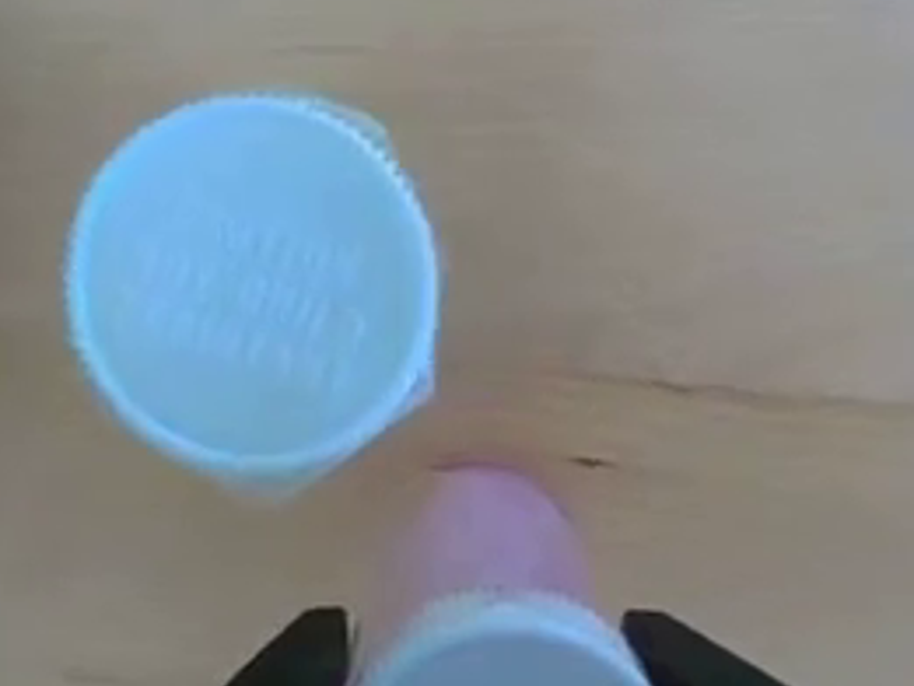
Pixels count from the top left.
Before I do anything, I need to know how wide the round bottle cap at 250,246 is. [centimeters]
2.6

How far does the round bottle cap at 250,246 lie from the point of view of this shot? [centimeters]
7.9

